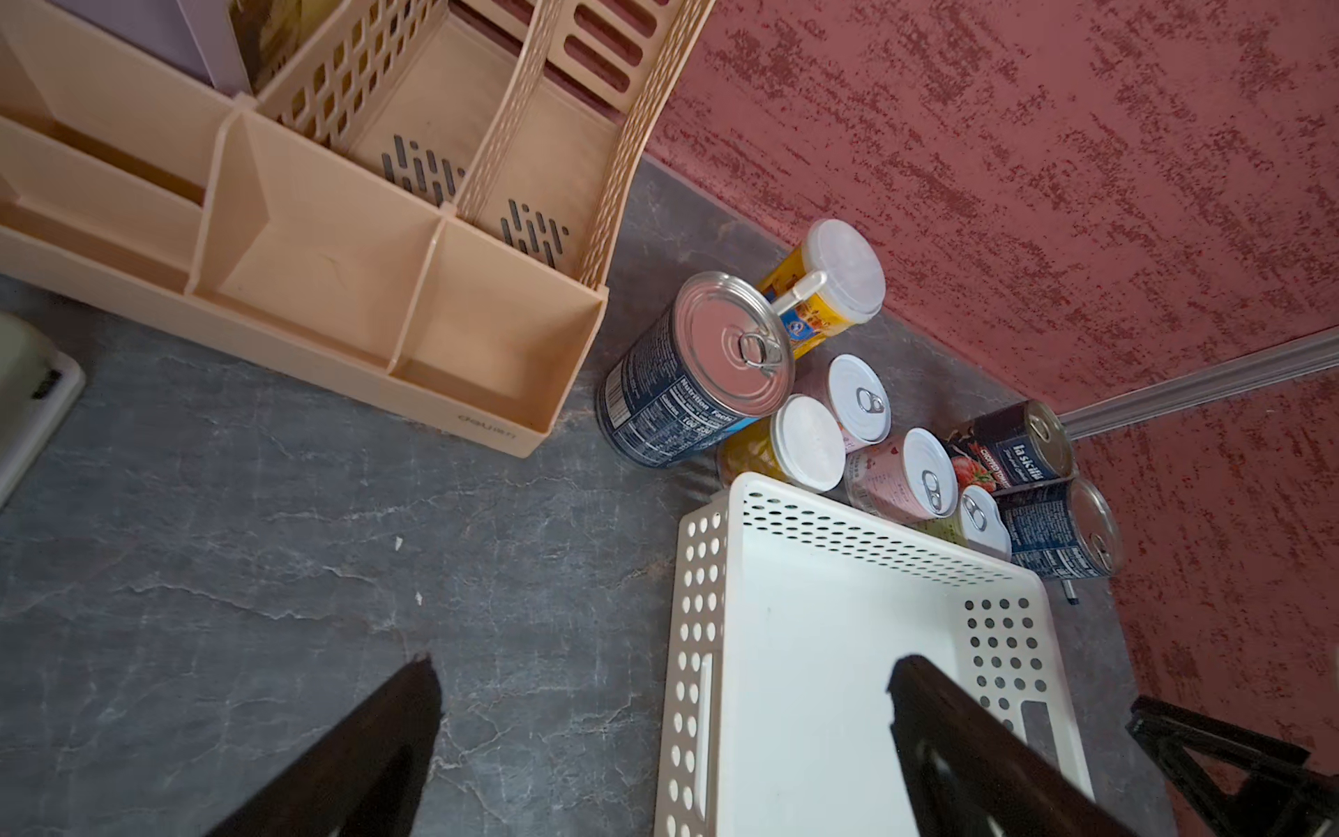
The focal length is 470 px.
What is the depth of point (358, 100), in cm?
29.2
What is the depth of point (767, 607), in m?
0.35
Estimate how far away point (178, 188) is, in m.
0.21
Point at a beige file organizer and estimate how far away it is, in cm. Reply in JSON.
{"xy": [397, 266], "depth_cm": 24.8}
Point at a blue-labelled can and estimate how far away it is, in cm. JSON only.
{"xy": [704, 373], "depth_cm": 25.0}
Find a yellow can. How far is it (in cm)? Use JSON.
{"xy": [834, 248], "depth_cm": 28.8}
